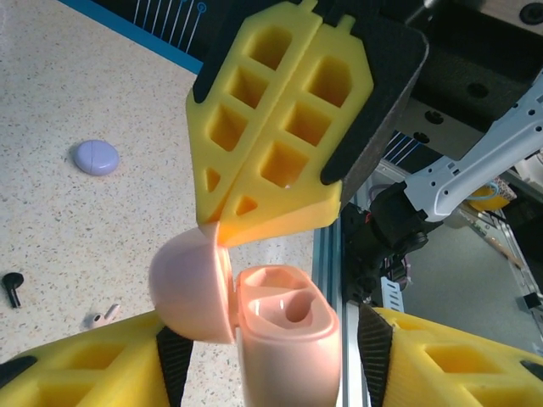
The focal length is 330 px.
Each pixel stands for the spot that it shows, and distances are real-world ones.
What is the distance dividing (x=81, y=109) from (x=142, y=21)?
29.4cm

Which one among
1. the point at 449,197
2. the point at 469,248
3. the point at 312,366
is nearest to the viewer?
the point at 312,366

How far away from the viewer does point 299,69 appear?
3.22 inches

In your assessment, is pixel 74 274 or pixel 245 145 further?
pixel 74 274

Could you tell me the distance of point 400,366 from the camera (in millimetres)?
75

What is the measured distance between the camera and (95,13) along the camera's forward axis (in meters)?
0.606

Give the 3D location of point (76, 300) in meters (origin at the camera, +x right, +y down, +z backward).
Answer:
(-0.189, 0.095, -0.318)

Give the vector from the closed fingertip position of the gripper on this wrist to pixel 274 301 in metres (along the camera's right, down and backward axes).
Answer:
(-0.001, -0.010, 0.011)

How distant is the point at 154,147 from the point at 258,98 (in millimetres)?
424

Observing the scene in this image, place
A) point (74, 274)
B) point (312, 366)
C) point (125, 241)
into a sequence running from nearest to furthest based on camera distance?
point (312, 366), point (74, 274), point (125, 241)

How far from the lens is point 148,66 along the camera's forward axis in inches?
22.74

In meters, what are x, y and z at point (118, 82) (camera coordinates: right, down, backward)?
(-0.242, -0.190, -0.518)

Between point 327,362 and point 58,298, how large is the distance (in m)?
0.329

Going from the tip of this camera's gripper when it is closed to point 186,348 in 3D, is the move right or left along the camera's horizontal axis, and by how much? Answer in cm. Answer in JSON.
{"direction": "left", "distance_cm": 2.3}

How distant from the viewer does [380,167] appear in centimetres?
75.6

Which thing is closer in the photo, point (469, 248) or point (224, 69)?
point (224, 69)

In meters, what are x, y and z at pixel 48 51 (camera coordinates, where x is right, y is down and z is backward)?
(-0.333, -0.227, -0.488)

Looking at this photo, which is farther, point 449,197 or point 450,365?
point 449,197

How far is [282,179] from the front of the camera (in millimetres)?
94

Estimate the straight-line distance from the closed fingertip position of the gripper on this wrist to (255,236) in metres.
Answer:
0.026

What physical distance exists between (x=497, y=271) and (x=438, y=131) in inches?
31.10

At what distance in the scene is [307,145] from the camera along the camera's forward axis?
81mm

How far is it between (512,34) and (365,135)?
5.4 cm

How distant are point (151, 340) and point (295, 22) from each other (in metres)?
0.083

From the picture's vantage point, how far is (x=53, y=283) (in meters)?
0.316

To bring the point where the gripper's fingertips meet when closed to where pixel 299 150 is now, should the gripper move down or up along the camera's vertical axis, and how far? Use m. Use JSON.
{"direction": "up", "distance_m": 0.047}

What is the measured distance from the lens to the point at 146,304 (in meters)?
0.346
